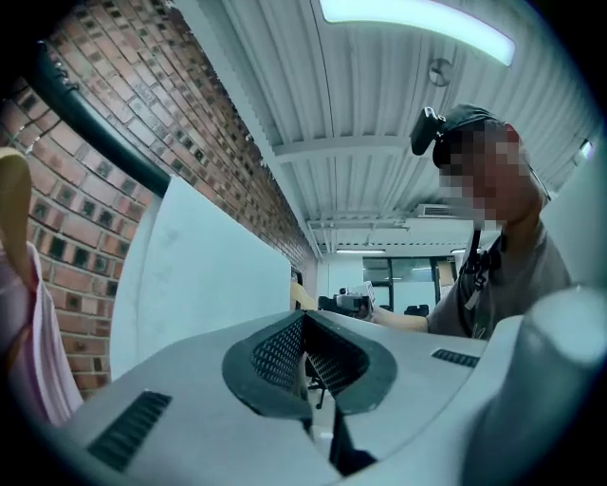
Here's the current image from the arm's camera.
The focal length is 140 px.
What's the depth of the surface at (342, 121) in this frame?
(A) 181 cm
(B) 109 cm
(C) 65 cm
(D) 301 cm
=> B
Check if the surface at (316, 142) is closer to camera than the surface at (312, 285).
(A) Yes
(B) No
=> A
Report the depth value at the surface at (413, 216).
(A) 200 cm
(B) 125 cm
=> A
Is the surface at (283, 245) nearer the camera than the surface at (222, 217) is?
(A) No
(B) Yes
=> A
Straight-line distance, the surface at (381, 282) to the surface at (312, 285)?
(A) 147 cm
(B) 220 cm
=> B
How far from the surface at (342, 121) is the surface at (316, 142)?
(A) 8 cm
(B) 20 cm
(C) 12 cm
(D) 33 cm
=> D
